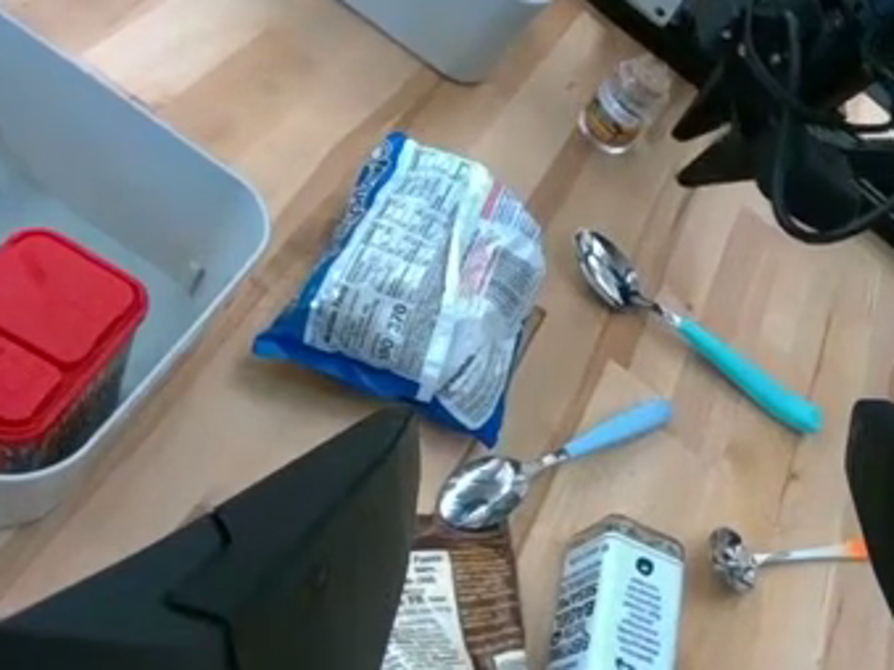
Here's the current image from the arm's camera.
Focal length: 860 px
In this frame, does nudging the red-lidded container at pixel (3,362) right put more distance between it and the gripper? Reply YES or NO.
NO
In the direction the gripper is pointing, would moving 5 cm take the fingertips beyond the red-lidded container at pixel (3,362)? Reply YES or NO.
NO
